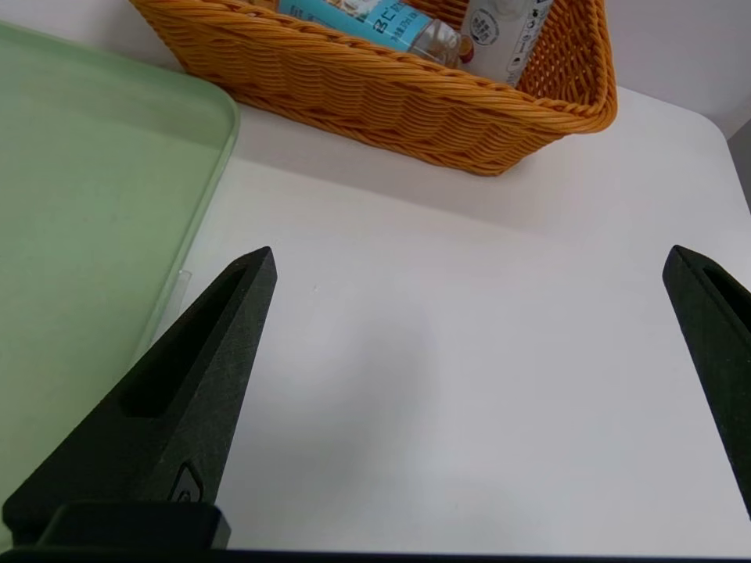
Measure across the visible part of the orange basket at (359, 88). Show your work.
Physical size ≈ 23.9 cm
Edges: (222, 87), (615, 87)
Size in the image = 615 - 222 = 393 px
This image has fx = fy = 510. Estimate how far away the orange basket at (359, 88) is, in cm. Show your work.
Depth = focal length · physical size / size in the image = 510 · 23.9 / 393 = 31.0 cm
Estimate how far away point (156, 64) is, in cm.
32.5
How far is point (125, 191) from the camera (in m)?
0.27
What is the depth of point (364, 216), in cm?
30.9
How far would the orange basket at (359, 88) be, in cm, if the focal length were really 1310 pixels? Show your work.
Depth = focal length · physical size / size in the image = 1310 · 23.9 / 393 = 79.7 cm
